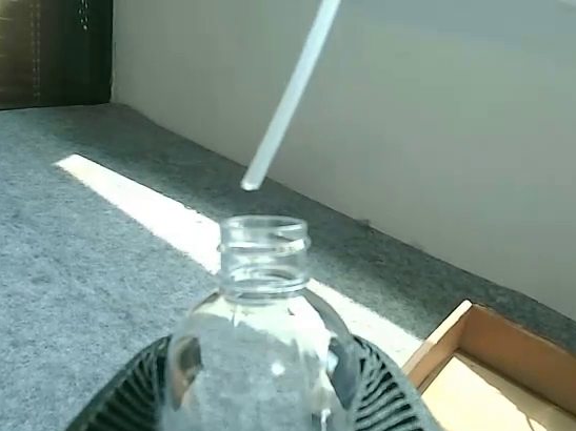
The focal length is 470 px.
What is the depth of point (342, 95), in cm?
50.0
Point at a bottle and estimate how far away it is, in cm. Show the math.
Pixel: (262, 367)
Endpoints: (167, 360), (358, 360)
Size in the image = 358 - 167 = 191 px
True size ≈ 4.3 cm
Distance = focal length · true size / size in the image = 470 · 4.3 / 191 = 10.6 cm
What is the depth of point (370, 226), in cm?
52.6
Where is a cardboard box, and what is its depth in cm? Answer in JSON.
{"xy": [517, 402], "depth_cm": 32.2}
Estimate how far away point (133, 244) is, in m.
0.41
